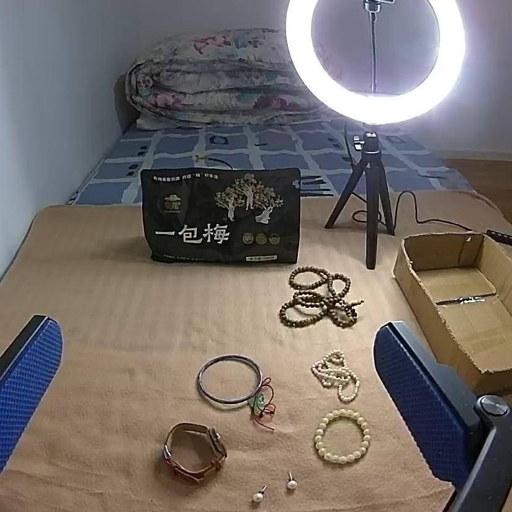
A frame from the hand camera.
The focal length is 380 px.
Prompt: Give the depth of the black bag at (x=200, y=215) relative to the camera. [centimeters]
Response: It's 57.3 cm away.

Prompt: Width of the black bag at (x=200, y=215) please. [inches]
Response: Maybe 5.6 in.

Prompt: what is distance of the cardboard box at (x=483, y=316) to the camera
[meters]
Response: Somewhere near 0.422 m.

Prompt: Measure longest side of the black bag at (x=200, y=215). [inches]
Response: Around 9.3 in, longest side.

